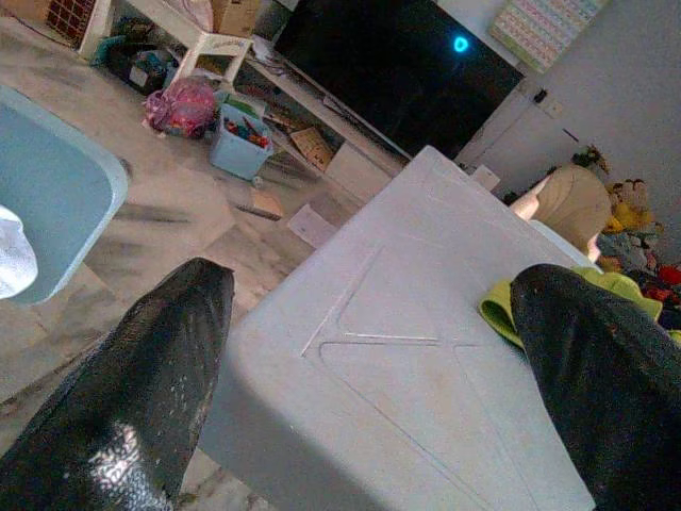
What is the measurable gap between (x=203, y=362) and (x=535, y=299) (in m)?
0.069

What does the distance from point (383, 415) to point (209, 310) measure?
11.3cm

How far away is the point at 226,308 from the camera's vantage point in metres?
0.098

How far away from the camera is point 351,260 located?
0.257m

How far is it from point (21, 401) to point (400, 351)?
2.865 feet

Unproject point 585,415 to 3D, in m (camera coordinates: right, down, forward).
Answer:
(0.042, 0.028, 0.075)

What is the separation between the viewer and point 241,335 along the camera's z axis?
160 millimetres

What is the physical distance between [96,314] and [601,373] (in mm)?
1105

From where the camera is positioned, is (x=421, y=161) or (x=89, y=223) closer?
(x=89, y=223)

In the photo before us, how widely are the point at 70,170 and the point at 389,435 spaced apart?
0.341 meters

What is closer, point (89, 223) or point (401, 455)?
point (401, 455)

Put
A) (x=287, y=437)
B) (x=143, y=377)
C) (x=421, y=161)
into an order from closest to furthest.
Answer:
(x=143, y=377)
(x=287, y=437)
(x=421, y=161)

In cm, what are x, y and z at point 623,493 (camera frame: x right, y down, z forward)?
(4.4, 3.8, 6.8)

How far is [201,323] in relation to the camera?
80mm

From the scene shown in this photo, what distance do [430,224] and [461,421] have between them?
24.5 centimetres

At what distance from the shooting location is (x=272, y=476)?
153 mm

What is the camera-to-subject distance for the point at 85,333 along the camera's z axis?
94.1 centimetres

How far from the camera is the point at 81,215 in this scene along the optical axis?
0.377 meters

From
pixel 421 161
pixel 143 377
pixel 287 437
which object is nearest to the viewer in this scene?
pixel 143 377

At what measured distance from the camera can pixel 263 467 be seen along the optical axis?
15.3cm

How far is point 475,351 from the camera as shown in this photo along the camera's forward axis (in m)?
0.267

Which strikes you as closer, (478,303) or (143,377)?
(143,377)

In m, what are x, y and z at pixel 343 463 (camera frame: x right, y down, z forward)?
(0.001, 0.071, 0.145)
